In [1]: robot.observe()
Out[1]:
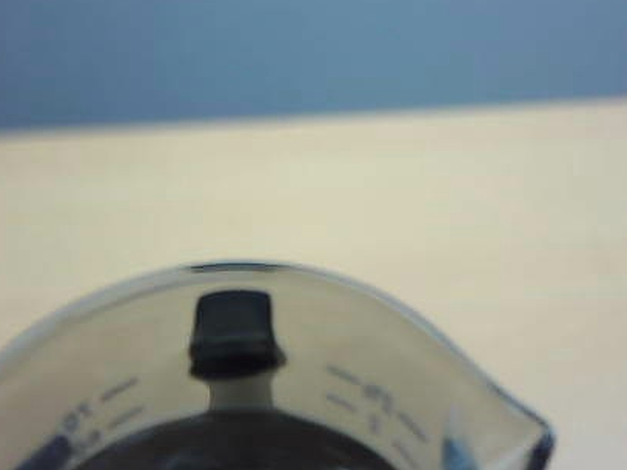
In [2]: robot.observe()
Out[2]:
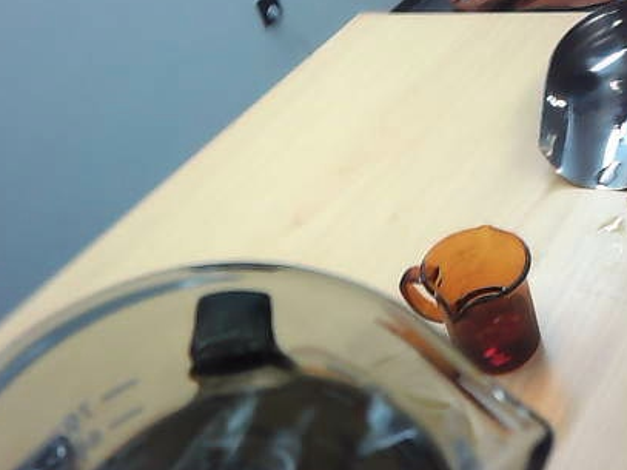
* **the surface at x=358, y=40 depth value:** 79.0cm
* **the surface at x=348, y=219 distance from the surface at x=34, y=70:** 132.2cm
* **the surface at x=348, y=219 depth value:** 54.4cm
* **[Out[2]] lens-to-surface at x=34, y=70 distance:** 161.7cm
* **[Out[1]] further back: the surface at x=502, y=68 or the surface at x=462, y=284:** the surface at x=502, y=68
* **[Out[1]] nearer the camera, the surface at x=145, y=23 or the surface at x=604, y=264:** the surface at x=604, y=264
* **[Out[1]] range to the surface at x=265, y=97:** 163.3cm
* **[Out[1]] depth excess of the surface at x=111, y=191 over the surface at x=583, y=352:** 8.3cm
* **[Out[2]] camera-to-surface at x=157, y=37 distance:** 185.2cm
